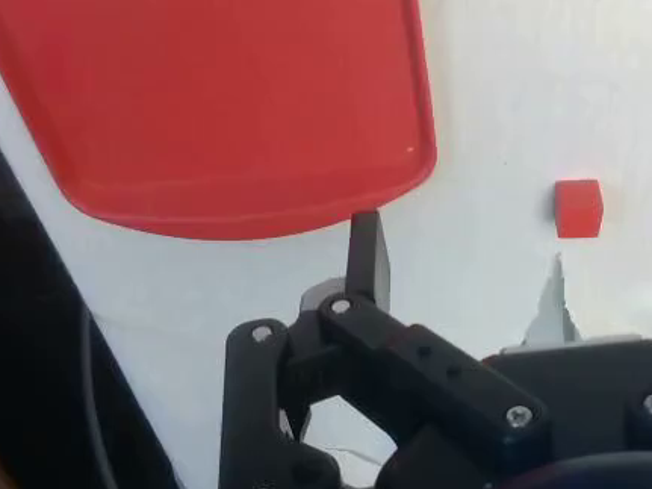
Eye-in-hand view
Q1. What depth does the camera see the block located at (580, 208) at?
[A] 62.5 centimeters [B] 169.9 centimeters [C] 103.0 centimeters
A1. A

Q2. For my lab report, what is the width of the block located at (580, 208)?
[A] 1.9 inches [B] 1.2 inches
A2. B

